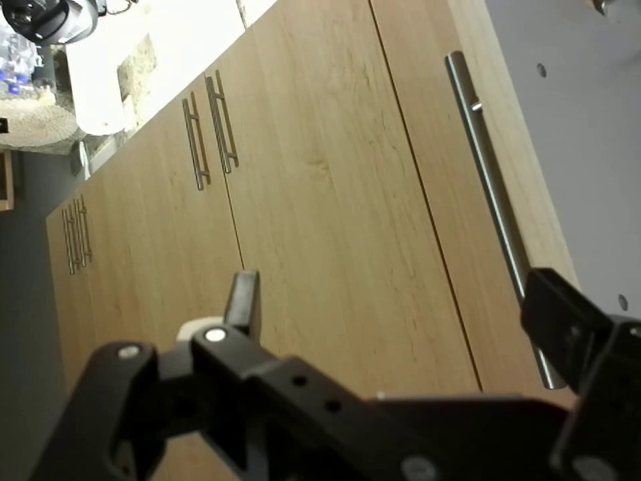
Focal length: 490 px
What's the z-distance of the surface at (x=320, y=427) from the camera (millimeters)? 79
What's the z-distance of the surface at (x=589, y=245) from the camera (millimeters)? 238
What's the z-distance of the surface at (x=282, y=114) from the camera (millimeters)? 849
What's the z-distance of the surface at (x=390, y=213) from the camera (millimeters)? 701
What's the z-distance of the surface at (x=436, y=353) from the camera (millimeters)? 651
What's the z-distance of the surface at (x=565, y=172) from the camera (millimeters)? 246
